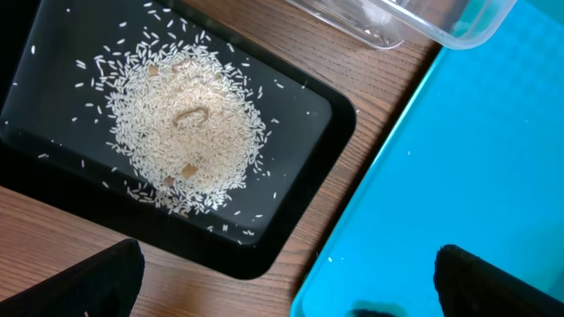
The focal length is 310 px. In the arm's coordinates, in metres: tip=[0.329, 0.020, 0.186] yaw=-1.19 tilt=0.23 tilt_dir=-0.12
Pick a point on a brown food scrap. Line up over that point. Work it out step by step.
Brown food scrap: pixel (190, 170)
Going straight down, the gripper lands at: (266, 132)
Offset right in the image ~ -0.068 m
Offset up in the image ~ -0.033 m
Image right, in the arm's axes = (cos(yaw), sin(yaw)) = (cos(-1.19), sin(-1.19)) = (0.372, -0.928)
Image up, in the arm's axes = (-sin(yaw), cos(yaw)) = (0.928, 0.372)
Move = offset right * image right + offset up * image up = -0.068 * (0.372, -0.928) + (-0.033) * (0.928, 0.372) = (-0.056, 0.051) m
New position = tip + move = (0.329, 0.020) + (-0.056, 0.051) = (0.273, 0.071) m
Distance to move = sqrt((-0.056)**2 + 0.051**2) = 0.076 m
Lined up already (within 0.02 m)? 0.076 >= 0.02, so no
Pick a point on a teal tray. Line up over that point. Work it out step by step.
Teal tray: pixel (476, 183)
Going straight down, the gripper lands at: (266, 132)
Offset right in the image ~ 0.217 m
Offset up in the image ~ -0.056 m
Image right, in the arm's axes = (cos(yaw), sin(yaw)) = (cos(-1.19), sin(-1.19)) = (0.372, -0.928)
Image up, in the arm's axes = (-sin(yaw), cos(yaw)) = (0.928, 0.372)
Move = offset right * image right + offset up * image up = 0.217 * (0.372, -0.928) + (-0.056) * (0.928, 0.372) = (0.029, -0.222) m
New position = tip + move = (0.329, 0.020) + (0.029, -0.222) = (0.358, -0.202) m
Distance to move = sqrt(0.029**2 + (-0.222)**2) = 0.224 m
Lined up already (within 0.02 m)? 0.224 >= 0.02, so no
